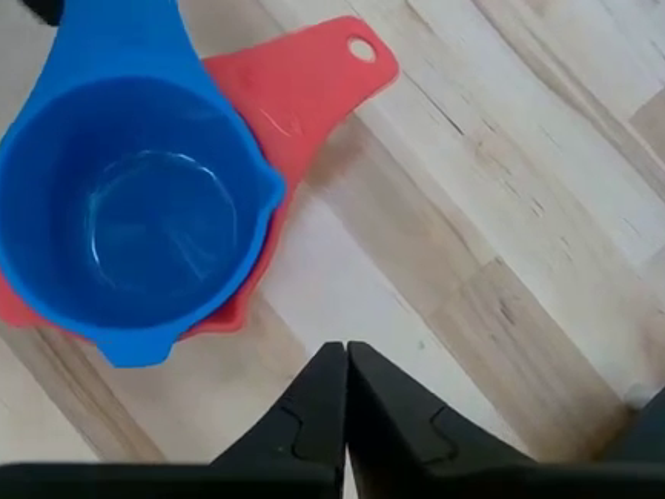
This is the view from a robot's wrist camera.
Q1. Using the camera on my hand, how far up or down is the glossy blue cup from where I point? Answer in a sentence.
A1. To bring the jaws onto the glossy blue cup vertically in the wrist view, the gripper should travel 0.023 metres up.

Q2. Does the TCP fall short of the glossy blue cup after 0.2 metres along its heading?
A2. No.

Q3. left shift needed to align gripper with the glossy blue cup?
A3. Yes.

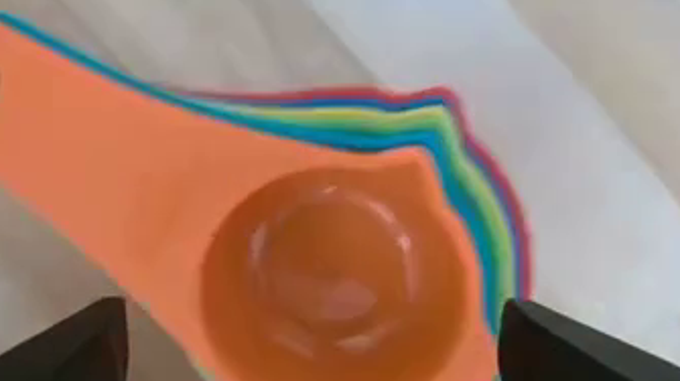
Q4. Does the TCP fall short of the orange cup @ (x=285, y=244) after 0.07 metres along its heading?
A4. No.

